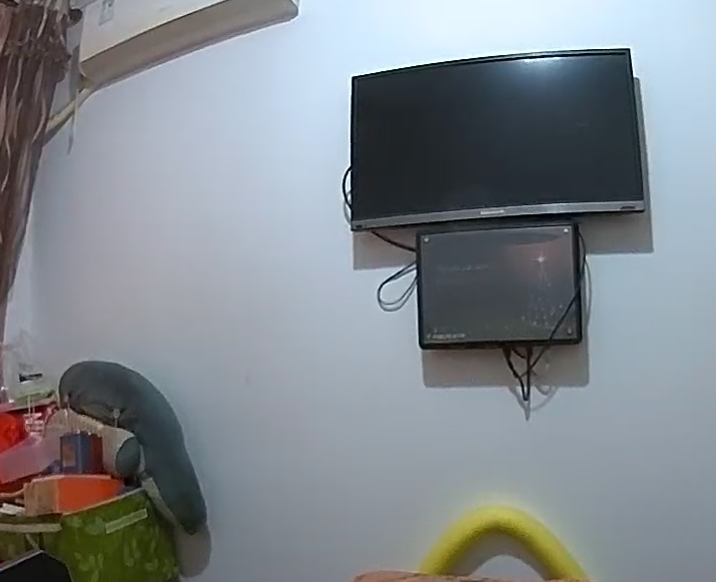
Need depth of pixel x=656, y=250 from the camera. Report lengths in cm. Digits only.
136.0

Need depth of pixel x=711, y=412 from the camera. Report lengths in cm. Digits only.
127.2

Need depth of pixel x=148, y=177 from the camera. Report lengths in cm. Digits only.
193.6

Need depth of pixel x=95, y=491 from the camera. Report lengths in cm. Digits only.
152.8

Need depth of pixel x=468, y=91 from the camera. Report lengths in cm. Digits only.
150.0

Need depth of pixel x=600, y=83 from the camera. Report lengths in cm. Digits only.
138.5

